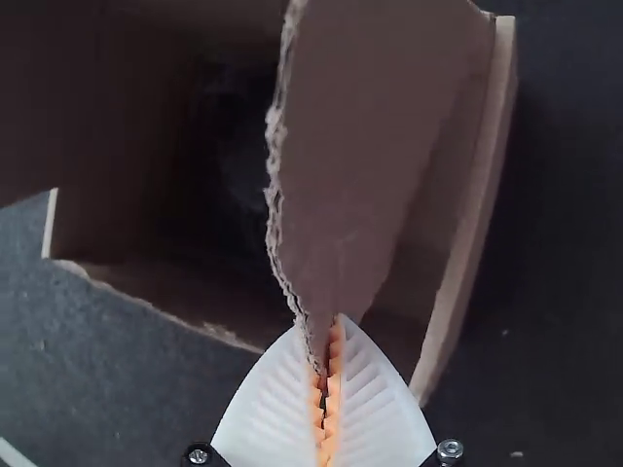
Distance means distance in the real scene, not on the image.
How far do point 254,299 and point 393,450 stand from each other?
0.14 meters

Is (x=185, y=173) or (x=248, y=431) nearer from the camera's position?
(x=248, y=431)

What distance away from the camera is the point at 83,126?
206 mm

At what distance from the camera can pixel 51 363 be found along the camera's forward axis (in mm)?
336

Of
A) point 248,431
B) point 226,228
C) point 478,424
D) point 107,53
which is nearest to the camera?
point 248,431

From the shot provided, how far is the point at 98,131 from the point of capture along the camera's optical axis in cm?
21.5

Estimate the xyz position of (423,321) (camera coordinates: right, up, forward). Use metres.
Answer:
(0.048, -0.035, 0.240)

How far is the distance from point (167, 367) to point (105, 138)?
0.14 m

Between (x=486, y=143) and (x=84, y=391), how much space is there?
0.995 ft

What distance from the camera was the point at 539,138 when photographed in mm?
222

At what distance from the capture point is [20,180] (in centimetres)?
17.8

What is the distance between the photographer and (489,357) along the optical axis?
0.23 m

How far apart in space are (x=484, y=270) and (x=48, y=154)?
19.6 centimetres

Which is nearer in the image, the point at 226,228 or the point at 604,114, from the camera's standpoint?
the point at 604,114

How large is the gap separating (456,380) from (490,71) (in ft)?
0.49

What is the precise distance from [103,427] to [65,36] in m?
0.26

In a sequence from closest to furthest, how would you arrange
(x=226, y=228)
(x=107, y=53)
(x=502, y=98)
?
1. (x=502, y=98)
2. (x=107, y=53)
3. (x=226, y=228)

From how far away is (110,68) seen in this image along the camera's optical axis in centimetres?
21.0

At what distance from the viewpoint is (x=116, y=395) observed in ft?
1.02

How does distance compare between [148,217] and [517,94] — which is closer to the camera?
[517,94]

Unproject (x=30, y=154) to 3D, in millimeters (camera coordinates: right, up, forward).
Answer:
(-114, 36, 180)

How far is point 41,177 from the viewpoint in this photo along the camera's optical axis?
7.46 inches

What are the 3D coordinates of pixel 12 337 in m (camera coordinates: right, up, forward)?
(-0.244, -0.073, 0.355)
